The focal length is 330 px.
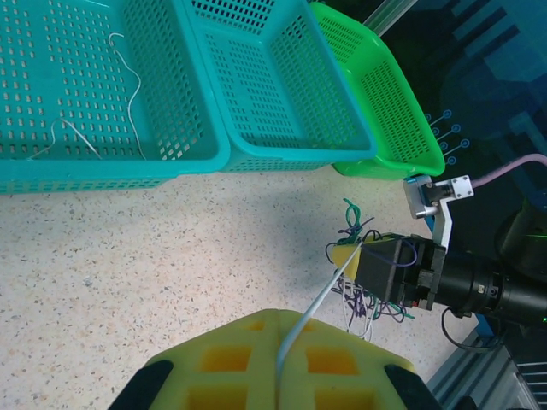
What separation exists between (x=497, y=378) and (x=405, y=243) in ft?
1.692

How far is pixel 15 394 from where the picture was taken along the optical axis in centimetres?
24.4

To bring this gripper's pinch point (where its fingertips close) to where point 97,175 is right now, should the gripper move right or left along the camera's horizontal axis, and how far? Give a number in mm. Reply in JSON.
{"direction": "left", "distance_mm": 129}

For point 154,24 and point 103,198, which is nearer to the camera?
point 103,198

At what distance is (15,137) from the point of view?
31.3 cm

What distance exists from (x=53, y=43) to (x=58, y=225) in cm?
22.3

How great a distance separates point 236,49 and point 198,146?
1.043 feet

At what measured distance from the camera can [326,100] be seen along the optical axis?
1.784 feet

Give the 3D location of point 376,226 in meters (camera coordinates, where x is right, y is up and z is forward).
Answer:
(0.186, -0.040, 0.599)

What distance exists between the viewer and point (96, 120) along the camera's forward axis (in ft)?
1.208

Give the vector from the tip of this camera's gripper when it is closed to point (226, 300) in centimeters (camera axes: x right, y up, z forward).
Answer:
(-5.3, -7.3, 27.8)

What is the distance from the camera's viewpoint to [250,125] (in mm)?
515

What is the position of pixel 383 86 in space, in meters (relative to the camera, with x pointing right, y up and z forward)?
(0.250, 0.269, 0.755)

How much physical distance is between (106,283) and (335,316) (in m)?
0.291

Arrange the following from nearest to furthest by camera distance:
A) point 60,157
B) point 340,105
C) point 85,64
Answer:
point 60,157 < point 85,64 < point 340,105

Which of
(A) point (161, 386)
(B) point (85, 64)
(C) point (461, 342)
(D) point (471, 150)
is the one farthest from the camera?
(D) point (471, 150)

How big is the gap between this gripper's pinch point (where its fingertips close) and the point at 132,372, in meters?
0.260

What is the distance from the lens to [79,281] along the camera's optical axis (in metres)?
0.298

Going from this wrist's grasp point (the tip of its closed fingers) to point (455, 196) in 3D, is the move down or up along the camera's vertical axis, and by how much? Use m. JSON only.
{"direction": "up", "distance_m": 0.042}

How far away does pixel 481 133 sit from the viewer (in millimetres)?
662

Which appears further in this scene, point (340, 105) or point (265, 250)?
point (340, 105)

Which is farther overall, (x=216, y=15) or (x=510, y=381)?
(x=510, y=381)

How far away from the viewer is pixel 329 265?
48.8 centimetres

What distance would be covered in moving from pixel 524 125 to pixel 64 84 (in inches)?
29.05

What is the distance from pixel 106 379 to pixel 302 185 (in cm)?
35.9

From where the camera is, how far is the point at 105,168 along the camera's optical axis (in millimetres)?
246

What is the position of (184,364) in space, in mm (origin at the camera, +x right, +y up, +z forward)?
(-17, -30, 63)
